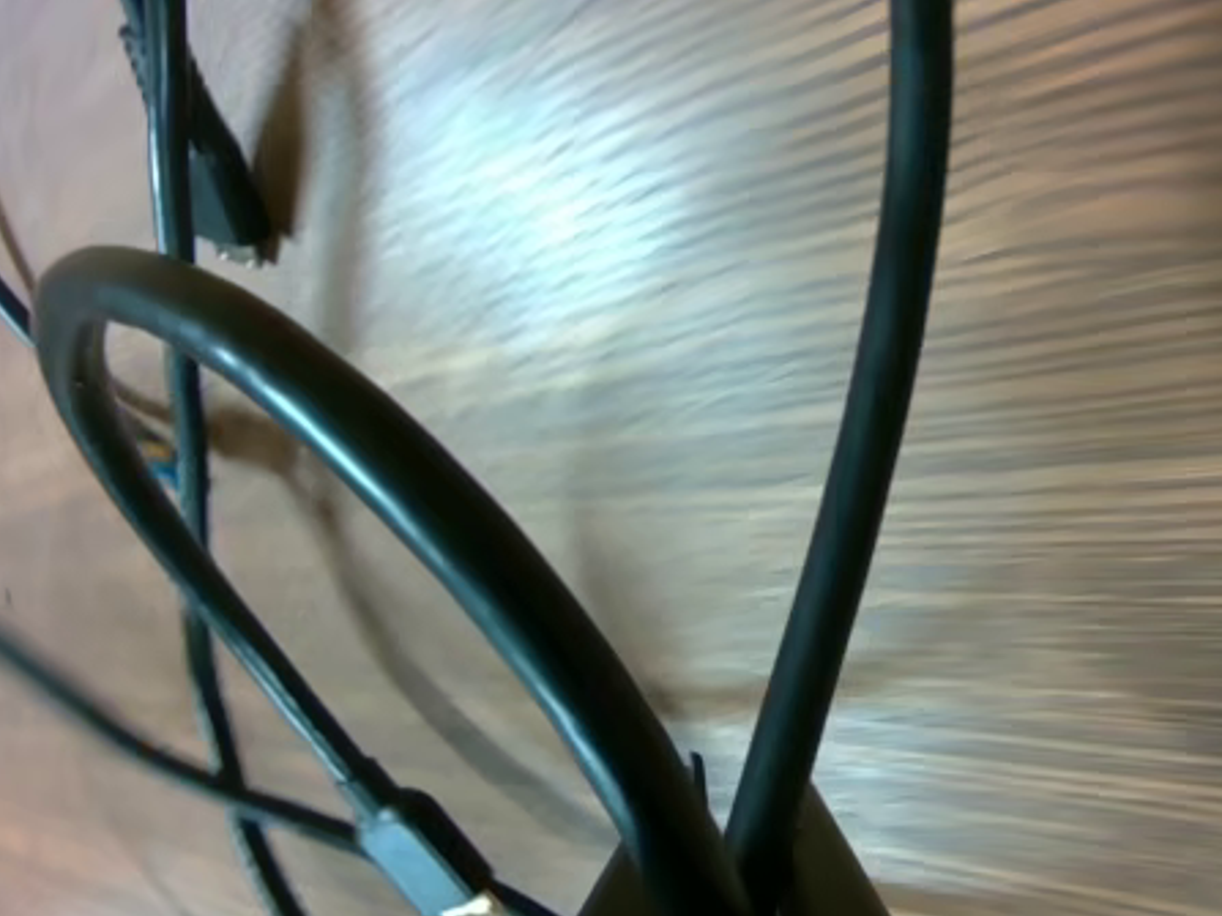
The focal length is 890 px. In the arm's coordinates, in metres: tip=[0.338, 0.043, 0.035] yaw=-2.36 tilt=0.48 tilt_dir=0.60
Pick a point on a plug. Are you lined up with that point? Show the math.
Plug: at (425, 854)
Where the gripper would land: (888, 616)
Error right in the image ≈ -0.082 m
Error up in the image ≈ -0.062 m
Image right, in the arm's axes = (cos(yaw), sin(yaw)) = (cos(-2.36), sin(-2.36)) = (-0.710, -0.704)
Image up, in the arm's axes = (-sin(yaw), cos(yaw)) = (0.704, -0.710)
Move = error right * image right + error up * image up = -0.082 * (-0.710, -0.704) + (-0.062) * (0.704, -0.710) = (0.015, 0.102) m
Goal = tip + move = (0.338, 0.043) + (0.015, 0.102) = (0.353, 0.145) m
Length of the move = sqrt(0.015^2 + 0.102^2) = 0.103 m
Lined up (within 0.02 m)? 0.103 >= 0.02, so no
